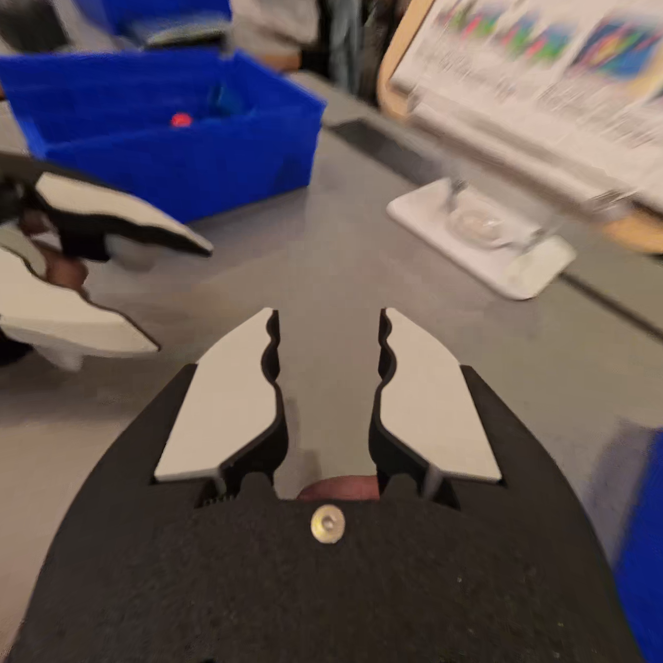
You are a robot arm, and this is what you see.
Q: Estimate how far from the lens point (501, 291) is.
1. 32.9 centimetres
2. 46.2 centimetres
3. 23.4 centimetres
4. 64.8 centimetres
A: 1
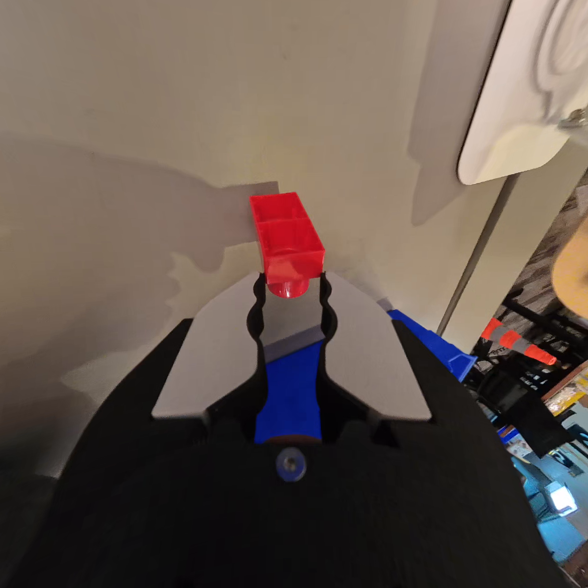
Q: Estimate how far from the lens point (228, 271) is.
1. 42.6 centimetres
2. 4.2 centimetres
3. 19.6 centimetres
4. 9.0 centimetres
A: 3
